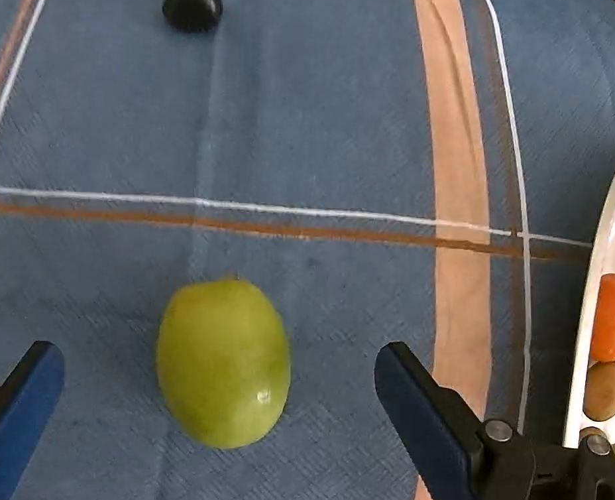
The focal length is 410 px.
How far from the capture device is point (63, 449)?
0.117 meters

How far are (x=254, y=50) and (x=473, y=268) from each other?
12.6 centimetres

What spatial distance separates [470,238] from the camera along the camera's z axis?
0.154 meters

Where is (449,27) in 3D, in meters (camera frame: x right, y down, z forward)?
(0.076, -0.105, 0.171)

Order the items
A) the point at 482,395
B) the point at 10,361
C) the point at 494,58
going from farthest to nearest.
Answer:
the point at 494,58 → the point at 482,395 → the point at 10,361

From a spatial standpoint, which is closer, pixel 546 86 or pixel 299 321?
pixel 299 321

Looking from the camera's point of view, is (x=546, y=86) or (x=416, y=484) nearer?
(x=416, y=484)

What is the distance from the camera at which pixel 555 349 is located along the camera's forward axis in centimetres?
15.1

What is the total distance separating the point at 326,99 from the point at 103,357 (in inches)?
5.11

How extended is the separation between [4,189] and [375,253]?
0.150 meters

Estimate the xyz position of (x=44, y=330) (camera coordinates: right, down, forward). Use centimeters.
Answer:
(-9.5, 3.1, 12.5)

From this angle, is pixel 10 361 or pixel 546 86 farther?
pixel 546 86

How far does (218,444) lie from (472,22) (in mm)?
215

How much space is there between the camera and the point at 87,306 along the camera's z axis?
0.129 m

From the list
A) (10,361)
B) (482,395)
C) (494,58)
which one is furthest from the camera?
(494,58)

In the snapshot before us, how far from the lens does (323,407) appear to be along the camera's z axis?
5.29 inches

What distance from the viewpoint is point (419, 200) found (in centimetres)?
15.3

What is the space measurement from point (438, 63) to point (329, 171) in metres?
0.078

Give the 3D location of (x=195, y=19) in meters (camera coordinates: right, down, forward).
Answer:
(-0.043, -0.098, 0.148)

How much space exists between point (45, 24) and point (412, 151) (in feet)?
0.604

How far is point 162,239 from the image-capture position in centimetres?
13.8

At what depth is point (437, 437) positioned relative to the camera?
82 mm

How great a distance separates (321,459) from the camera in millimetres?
131
